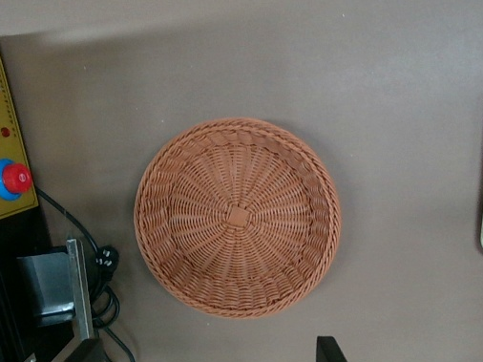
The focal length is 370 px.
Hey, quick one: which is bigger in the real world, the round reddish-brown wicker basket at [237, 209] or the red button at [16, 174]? The round reddish-brown wicker basket.
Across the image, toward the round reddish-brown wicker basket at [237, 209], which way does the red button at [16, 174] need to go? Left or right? Right.
